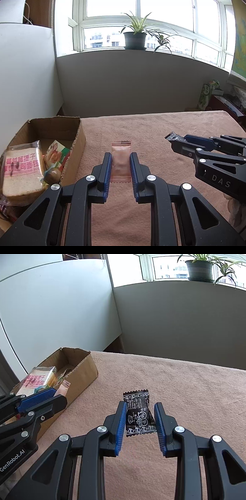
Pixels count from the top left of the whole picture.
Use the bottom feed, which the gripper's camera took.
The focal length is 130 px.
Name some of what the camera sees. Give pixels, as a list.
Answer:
- potted plant (199,267)

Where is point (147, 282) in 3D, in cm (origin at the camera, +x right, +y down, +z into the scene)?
(11.1, -49.4, 51.8)

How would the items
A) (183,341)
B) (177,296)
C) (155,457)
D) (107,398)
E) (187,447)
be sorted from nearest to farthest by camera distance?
1. (187,447)
2. (155,457)
3. (107,398)
4. (177,296)
5. (183,341)

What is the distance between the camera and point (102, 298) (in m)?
0.581

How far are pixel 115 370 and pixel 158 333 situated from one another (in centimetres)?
50.7

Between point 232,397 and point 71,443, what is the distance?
253 mm

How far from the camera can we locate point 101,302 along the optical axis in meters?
0.585

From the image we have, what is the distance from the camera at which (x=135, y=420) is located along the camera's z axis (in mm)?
117

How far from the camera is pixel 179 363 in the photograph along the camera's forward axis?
0.882ft

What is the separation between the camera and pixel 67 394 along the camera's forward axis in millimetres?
241

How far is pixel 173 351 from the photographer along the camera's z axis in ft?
2.356

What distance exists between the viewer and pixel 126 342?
85.2 centimetres

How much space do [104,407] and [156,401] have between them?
0.097 metres

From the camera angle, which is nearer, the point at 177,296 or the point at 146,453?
the point at 146,453

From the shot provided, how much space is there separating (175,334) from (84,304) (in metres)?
0.510

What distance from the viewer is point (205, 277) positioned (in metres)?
0.361

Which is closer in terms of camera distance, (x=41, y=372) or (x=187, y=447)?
(x=187, y=447)

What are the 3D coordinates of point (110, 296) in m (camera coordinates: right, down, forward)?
(-0.088, -0.469, 0.628)
